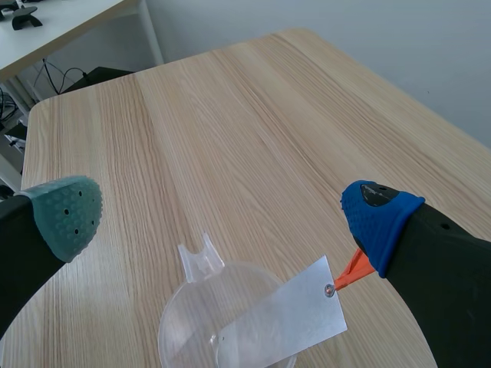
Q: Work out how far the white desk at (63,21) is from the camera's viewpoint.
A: 80.4 centimeters
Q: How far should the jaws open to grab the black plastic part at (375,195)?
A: 1.1 centimeters
